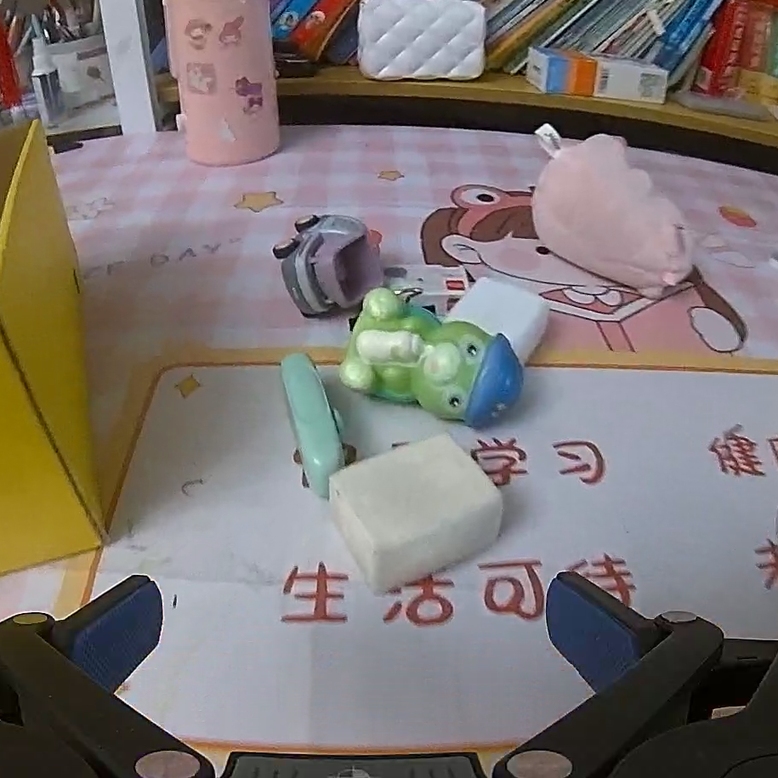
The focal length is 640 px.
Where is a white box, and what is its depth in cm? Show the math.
Pixel: (504, 314)
Edge pixels: (466, 291), (543, 334)
Size in the image = sqrt((543 - 466)**2 + (334 - 291)**2) = 88 px
True size ~ 4.5 cm
Depth = focal length * true size / size in the image = 640 * 4.5 / 88 = 32.7 cm
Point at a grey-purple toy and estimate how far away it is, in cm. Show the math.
Pixel: (330, 263)
Edge pixels: (282, 281), (376, 248)
Size in the image = sqrt((376 - 282)**2 + (281 - 248)**2) = 100 px
True size ~ 5.2 cm
Depth = focal length * true size / size in the image = 640 * 5.2 / 100 = 33.3 cm
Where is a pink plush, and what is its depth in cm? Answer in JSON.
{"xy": [610, 216], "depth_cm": 34.2}
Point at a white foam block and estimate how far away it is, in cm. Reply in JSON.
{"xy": [415, 513], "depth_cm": 22.1}
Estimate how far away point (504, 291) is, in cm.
32.0
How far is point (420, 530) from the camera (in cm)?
21.8
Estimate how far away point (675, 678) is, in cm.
7.5
